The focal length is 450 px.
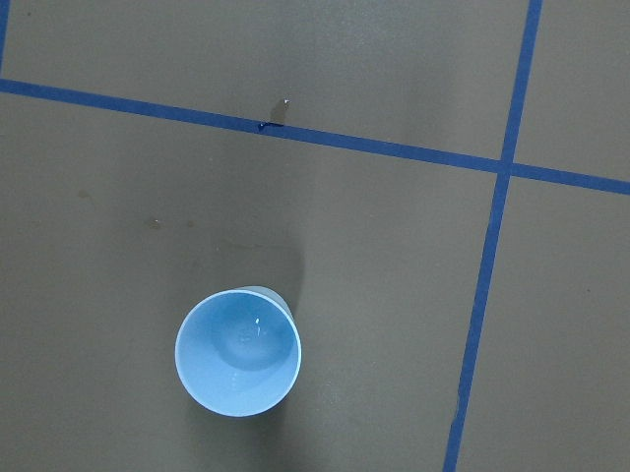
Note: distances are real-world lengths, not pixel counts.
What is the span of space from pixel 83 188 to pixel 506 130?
1.076 ft

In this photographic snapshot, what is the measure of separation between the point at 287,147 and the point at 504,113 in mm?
167

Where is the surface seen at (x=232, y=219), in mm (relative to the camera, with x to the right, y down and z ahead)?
(-64, -11, 351)

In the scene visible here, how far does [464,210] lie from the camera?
35.1 centimetres

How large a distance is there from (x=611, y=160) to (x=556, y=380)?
0.18 meters

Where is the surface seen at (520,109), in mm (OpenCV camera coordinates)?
(157, -95, 347)

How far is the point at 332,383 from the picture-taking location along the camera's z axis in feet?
1.17

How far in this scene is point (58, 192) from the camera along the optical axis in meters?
0.35

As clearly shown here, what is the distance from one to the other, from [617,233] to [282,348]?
0.27 m

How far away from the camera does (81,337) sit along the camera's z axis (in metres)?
0.35

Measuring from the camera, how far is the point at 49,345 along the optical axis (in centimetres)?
35.6

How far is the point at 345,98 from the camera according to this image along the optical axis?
0.35m

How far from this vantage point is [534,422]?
1.180ft

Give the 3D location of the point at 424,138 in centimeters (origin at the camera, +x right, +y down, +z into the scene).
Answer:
(8.4, -7.4, 34.8)

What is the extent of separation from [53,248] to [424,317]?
29.4 centimetres

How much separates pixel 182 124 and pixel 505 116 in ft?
0.81

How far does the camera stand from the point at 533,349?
0.36 m

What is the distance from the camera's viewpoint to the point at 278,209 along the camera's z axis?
350 millimetres
